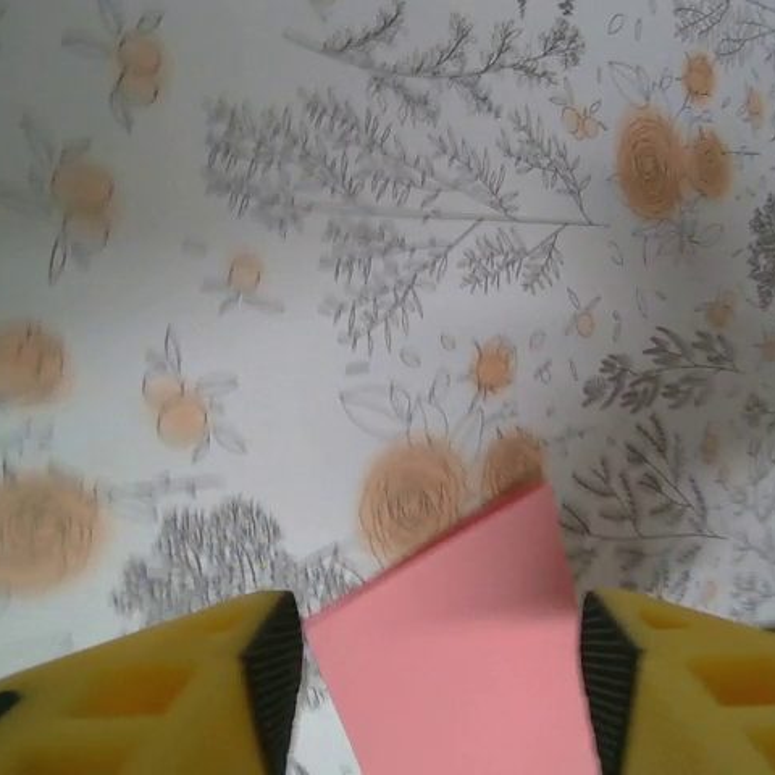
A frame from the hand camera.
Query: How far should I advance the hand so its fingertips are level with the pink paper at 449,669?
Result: 8.2 centimetres.
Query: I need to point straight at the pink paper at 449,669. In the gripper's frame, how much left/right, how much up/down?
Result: 0.5 centimetres right / 10.8 centimetres down.
